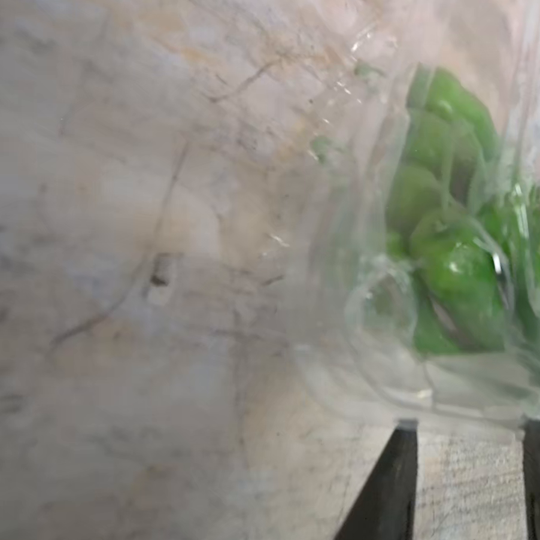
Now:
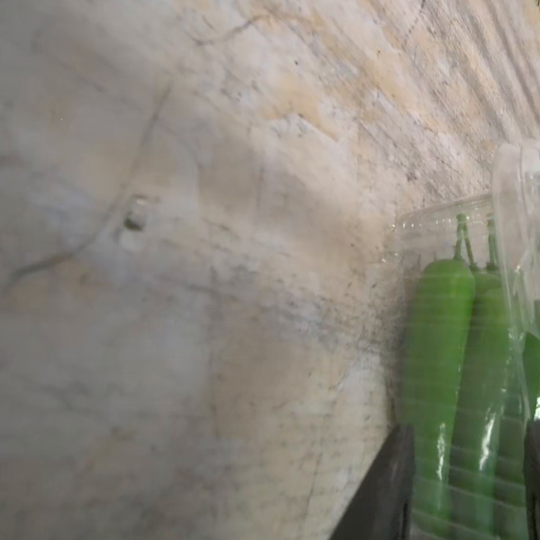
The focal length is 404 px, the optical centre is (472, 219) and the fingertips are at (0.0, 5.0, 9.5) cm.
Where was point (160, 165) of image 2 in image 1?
[182, 222]
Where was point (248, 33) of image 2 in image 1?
[260, 81]
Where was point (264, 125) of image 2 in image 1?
[280, 167]
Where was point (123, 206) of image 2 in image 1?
[149, 265]
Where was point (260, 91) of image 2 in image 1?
[275, 135]
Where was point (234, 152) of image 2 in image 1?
[251, 199]
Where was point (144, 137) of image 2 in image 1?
[165, 198]
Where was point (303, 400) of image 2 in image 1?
[329, 426]
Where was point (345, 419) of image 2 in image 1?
[372, 441]
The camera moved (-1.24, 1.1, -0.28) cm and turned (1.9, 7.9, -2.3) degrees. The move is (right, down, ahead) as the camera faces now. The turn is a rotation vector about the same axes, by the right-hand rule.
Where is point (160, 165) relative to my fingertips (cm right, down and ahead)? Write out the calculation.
Match in image 1: (182, 222)
Lens distortion: small
Corrected for the turn = (182, 222) rotated by (-1.9, -7.9, 2.3) degrees = (87, 222)
Parallax in x = 87 - 160 = -73 px
Pixels from centre = 87 - 472 = -385 px
Depth = (focal length · move right - pixels from centre · move ahead) / parallax = (404 · (-1.24) - (-385) · (-0.28)) / (-73) = (-500.96 - 107.8) / (-73) = -608.76 / (-73) = 8.3 cm
Right of the camera = (x - centre x) · depth / focal length = (160 - 472) · 8.3 / 404 = -6.4 cm
Down from the camera = (y - centre y) · depth / focal length = (165 - 219) · 8.3 / 404 = -1.1 cm
Offset = (right, down, depth) - fingertips = (-6.4, -1.1, 8.3) - (0.0, 5.0, 9.5) = (-6.4, -6.1, -1.2) cm
Would closing now pinch that exact spot? no
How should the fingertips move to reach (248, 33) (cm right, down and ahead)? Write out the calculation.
Match in image 1: (260, 81)
Lens distortion: small
Corrected for the turn = (260, 81) rotated by (-1.9, -7.9, 2.3) degrees = (192, 74)
Parallax in x = 192 - 248 = -56 px
Pixels from centre = 192 - 472 = -280 px
Depth = (focal length · move right - pixels from centre · move ahead) / parallax = (404 · (-1.24) - (-280) · (-0.28)) / (-56) = (-500.96 - 78.4) / (-56) = -579.36 / (-56) = 10.3 cm
Right of the camera ≈ -5.7 cm
Down from the camera ≈ -4.4 cm
Offset = (right, down, depth) - fingertips = (-5.7, -4.4, 10.3) - (0.0, 5.0, 9.5) = (-5.7, -9.4, 0.8) cm
Would closing now pinch that exact spot? no
